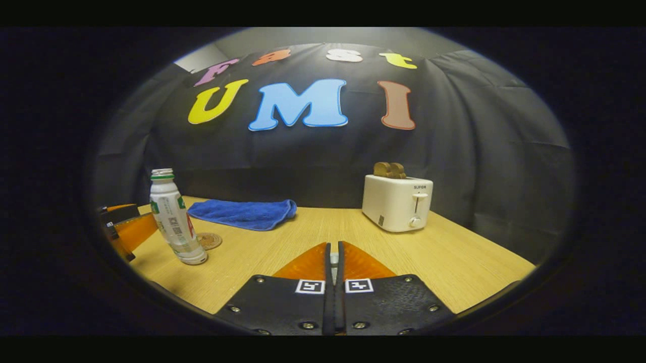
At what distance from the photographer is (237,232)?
330 millimetres

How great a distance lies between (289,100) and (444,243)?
2.414ft

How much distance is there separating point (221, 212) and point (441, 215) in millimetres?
867

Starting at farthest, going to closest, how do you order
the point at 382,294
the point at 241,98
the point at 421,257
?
the point at 241,98 > the point at 421,257 > the point at 382,294

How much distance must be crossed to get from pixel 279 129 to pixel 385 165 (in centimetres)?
40.0

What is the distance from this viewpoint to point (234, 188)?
0.586 metres

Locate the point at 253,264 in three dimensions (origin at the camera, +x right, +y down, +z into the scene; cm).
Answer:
(-11.8, 13.6, 20.8)

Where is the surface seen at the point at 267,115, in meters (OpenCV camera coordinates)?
(-0.221, -0.351, 0.492)

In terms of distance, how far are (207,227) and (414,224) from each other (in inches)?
22.26

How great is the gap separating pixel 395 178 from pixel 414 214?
129 millimetres

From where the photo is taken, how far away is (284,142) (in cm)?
52.1

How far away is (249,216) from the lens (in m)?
0.400

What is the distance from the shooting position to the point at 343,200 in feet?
1.874

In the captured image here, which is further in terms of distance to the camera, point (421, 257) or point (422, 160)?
point (422, 160)

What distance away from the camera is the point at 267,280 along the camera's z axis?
66 millimetres

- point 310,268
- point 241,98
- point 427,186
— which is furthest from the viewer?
point 241,98

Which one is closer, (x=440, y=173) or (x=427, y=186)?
(x=427, y=186)

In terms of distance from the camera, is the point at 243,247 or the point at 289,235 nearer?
the point at 243,247

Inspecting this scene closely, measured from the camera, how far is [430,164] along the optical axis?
1.646 ft

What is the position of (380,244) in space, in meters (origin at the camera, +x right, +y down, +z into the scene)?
(0.129, 0.129, 0.308)

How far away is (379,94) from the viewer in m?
0.442

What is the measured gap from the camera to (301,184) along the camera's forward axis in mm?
563

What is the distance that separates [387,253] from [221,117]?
2.789 feet
